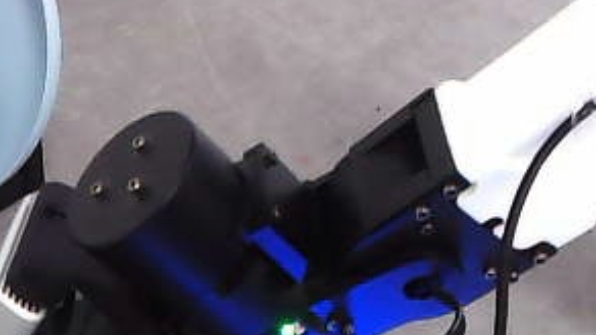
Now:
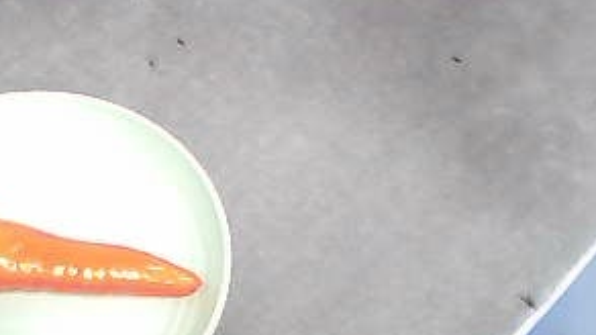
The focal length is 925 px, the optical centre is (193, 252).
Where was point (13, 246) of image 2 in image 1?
out of view
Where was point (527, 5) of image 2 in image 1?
hidden
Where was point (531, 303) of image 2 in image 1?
out of view
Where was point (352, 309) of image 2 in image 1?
out of view
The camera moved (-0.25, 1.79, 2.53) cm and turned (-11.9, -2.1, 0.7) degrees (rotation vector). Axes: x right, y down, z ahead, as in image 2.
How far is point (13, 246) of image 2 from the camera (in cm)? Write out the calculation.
Match in image 1: out of view, so can't triangulate
Estimated depth: about 45.4 cm
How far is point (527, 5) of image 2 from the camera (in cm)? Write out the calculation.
Match in image 1: hidden, so can't triangulate
Estimated depth: about 57.5 cm
